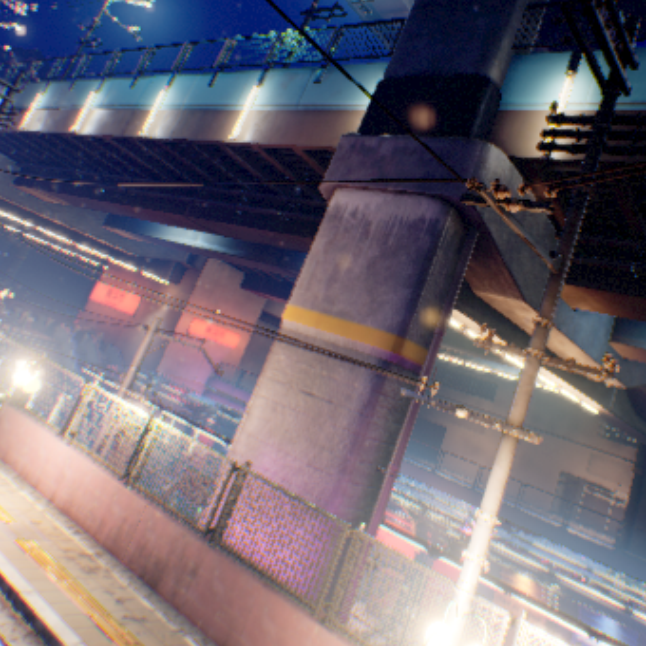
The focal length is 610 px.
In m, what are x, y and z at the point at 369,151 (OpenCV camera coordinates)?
(1.07, -3.84, 13.11)

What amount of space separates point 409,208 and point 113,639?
26.8 ft

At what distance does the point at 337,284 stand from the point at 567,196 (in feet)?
18.1

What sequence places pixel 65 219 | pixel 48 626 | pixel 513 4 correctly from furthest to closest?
pixel 65 219, pixel 513 4, pixel 48 626

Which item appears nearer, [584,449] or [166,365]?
[166,365]

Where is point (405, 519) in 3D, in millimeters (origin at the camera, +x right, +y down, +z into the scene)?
(4694, 10181, 33895)

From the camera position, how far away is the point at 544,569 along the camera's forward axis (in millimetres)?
18967

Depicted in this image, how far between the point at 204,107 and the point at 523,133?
11754mm

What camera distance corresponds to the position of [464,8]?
12.8 meters

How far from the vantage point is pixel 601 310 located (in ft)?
48.7

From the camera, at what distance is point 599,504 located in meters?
48.7

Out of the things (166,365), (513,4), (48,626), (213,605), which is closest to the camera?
(48,626)

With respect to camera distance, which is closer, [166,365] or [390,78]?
[390,78]

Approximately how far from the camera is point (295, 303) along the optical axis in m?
13.3

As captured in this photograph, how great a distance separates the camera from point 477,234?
1193cm

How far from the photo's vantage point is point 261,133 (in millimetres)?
17340

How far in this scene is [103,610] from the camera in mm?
9828

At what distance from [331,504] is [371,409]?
171cm

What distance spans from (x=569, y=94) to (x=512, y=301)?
16.1 ft

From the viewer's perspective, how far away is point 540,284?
13.8 metres

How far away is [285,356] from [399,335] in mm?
2723

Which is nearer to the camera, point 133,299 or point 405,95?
point 405,95

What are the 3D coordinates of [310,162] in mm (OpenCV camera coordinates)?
(-278, -4586, 16985)
